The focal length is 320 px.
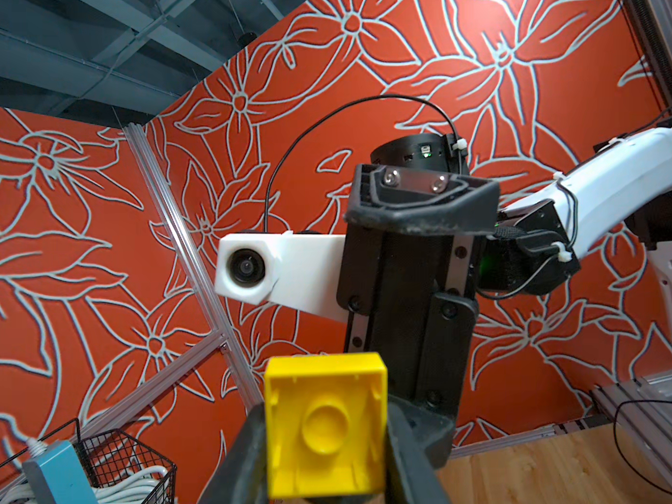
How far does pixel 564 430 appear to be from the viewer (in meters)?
0.631

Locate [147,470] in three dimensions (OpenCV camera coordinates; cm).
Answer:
(-24.9, 26.8, 43.0)

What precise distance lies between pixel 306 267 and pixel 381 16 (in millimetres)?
625

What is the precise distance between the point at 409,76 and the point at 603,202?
18.47 inches

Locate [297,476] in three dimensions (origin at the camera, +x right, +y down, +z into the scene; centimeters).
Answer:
(-0.8, 4.4, 6.9)

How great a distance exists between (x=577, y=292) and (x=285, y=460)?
0.725 meters

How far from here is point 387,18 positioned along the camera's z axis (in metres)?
0.624

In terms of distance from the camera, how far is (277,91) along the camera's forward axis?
0.697m

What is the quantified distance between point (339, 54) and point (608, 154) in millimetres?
521

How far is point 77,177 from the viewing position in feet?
2.036

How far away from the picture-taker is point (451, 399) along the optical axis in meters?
0.160

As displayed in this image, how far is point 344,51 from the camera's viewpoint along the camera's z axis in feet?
2.139

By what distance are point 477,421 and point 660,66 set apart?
69.0 cm

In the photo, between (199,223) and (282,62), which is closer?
(282,62)

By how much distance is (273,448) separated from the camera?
0.264 feet

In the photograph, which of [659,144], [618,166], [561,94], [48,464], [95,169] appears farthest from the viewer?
[95,169]

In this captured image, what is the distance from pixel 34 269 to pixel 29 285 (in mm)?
26

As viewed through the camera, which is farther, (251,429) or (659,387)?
(659,387)

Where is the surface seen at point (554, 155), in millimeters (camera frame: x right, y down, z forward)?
(401, -168, 605)

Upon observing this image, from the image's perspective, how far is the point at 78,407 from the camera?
1.656ft

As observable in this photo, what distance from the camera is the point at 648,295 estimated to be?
0.609m

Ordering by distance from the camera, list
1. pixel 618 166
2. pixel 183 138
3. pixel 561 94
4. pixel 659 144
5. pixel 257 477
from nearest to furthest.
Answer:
pixel 257 477, pixel 618 166, pixel 659 144, pixel 561 94, pixel 183 138

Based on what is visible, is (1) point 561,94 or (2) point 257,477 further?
(1) point 561,94
